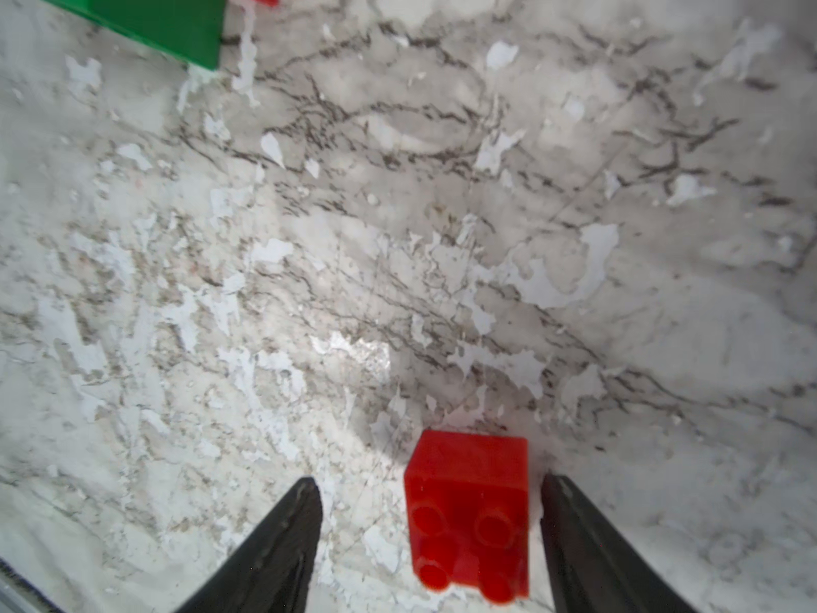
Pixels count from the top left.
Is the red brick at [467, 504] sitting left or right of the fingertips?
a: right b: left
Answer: a
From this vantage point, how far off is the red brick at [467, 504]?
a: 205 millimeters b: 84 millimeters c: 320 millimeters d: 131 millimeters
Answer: b
